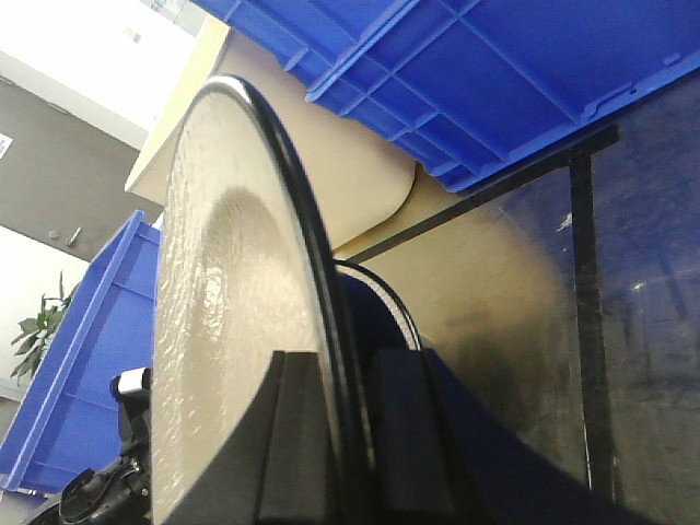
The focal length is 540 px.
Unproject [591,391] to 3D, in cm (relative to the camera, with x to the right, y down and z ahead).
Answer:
(13.0, 7.9, 29.6)

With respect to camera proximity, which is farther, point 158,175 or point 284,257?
point 158,175

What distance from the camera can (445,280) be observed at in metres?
0.448

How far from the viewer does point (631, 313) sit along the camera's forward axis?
0.298 m

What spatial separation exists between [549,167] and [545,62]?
0.267ft

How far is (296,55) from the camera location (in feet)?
1.205

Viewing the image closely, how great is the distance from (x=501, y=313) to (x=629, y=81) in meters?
0.176

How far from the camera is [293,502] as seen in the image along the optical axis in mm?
76

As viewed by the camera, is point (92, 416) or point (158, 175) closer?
point (158, 175)

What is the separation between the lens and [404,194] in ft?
1.810

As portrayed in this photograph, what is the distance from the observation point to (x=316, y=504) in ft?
0.249

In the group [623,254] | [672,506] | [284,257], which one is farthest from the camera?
[623,254]

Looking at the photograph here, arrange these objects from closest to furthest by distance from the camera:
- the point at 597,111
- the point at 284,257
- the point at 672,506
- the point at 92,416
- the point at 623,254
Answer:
1. the point at 284,257
2. the point at 672,506
3. the point at 623,254
4. the point at 597,111
5. the point at 92,416

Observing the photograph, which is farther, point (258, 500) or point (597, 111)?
point (597, 111)

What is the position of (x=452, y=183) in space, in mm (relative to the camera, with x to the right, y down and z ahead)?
(87, -55, 469)

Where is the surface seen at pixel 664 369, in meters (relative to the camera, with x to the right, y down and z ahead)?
(0.154, 0.061, 0.270)

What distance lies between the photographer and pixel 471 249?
439mm

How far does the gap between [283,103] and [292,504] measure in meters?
0.433

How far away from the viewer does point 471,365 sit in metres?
0.376

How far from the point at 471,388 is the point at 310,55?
9.86 inches

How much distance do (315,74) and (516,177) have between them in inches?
7.06

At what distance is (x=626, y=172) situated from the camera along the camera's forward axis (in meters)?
0.348

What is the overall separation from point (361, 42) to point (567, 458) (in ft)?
0.890
